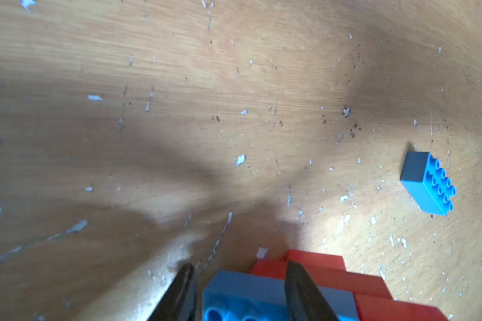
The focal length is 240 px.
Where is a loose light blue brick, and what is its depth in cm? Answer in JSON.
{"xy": [428, 183], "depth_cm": 22.2}
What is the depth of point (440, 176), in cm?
23.2
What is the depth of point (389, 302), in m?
0.101
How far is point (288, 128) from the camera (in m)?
0.153
